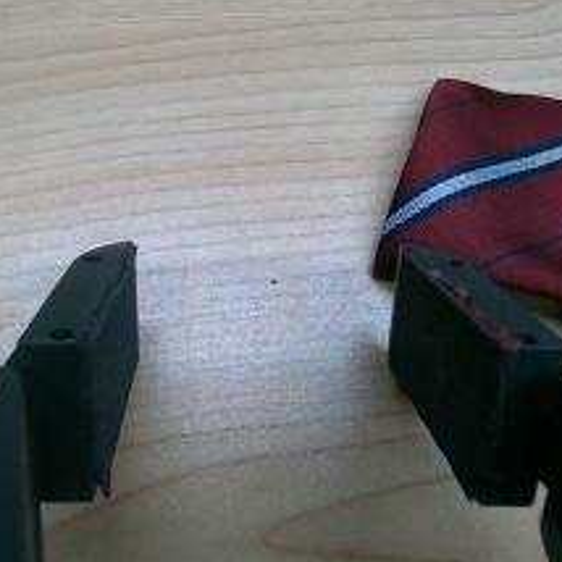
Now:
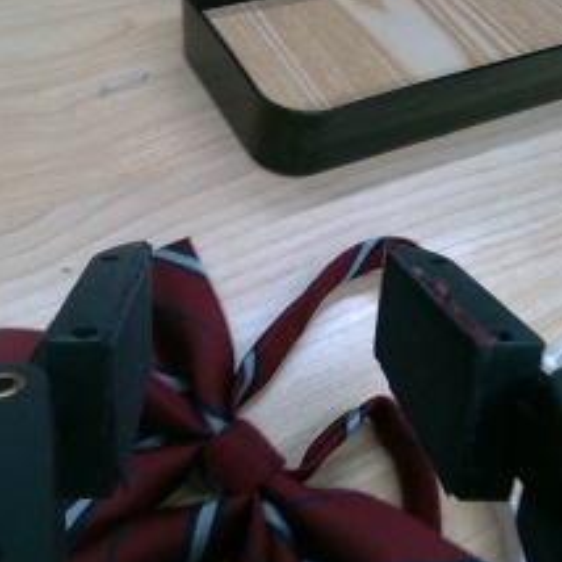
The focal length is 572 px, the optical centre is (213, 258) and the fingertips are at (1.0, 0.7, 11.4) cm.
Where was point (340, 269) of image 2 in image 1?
out of view
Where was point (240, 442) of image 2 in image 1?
out of view
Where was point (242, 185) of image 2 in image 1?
out of view
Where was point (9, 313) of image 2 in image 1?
[518, 88]
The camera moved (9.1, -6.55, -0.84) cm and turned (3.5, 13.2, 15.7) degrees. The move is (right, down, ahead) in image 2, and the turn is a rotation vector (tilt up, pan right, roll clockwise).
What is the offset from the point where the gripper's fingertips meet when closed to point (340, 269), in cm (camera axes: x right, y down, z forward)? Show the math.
In image 1: out of view, so can't triangulate
Depth ≈ 17.6 cm
Right of the camera = (x − centre x) × depth ÷ focal length = (340 − 213) × 17.6 ÷ 572 = 3.9 cm
Down from the camera = (y − centre y) × depth ÷ focal length = (269 − 258) × 17.6 ÷ 572 = 0.3 cm
From the fingertips = (right, down, depth) − fingertips = (3.9, 0.3, 17.6) − (1.0, 0.7, 11.4) = (2.9, -0.4, 6.2) cm
Would the fingertips close on that exact spot? no
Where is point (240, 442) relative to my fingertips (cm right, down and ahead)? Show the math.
In image 1: out of view, so can't triangulate
Depth ≈ 13.7 cm
Right of the camera = (x − centre x) × depth ÷ focal length = (240 − 213) × 13.7 ÷ 572 = 0.6 cm
Down from the camera = (y − centre y) × depth ÷ focal length = (442 − 258) × 13.7 ÷ 572 = 4.4 cm
From the fingertips = (right, down, depth) − fingertips = (0.6, 4.4, 13.7) − (1.0, 0.7, 11.4) = (-0.4, 3.7, 2.3) cm
Would the fingertips close on that exact spot? no
